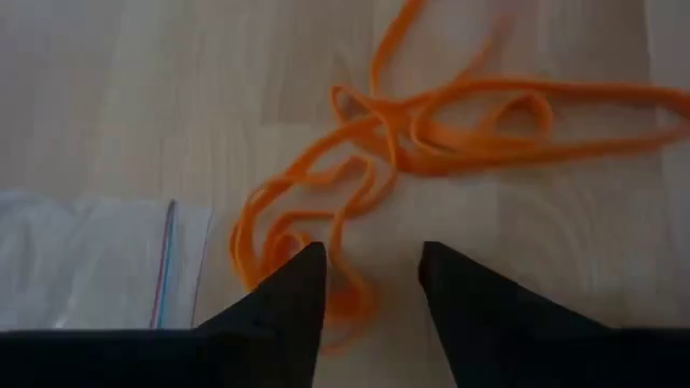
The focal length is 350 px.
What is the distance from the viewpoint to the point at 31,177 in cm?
15.5

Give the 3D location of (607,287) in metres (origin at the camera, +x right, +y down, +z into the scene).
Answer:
(0.067, 0.023, 0.089)

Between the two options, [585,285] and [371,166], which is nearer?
[585,285]

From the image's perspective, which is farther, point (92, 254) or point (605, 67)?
point (92, 254)

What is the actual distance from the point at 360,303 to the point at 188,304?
6.2 centimetres

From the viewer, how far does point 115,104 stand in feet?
0.490

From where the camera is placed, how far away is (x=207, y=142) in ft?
0.433

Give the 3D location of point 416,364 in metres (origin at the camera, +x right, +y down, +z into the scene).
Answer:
(0.019, 0.047, 0.097)

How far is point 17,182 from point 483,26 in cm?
20.5

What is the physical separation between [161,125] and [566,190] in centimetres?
14.5

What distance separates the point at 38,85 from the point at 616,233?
0.790ft

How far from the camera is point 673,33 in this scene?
9.6 cm

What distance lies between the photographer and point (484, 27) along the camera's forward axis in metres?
0.111

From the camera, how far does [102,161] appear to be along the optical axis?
145 millimetres

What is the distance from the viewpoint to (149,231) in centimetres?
13.1

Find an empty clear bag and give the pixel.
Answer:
[97,259]

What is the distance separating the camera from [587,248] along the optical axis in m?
0.092

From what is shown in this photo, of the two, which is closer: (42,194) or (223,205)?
(223,205)
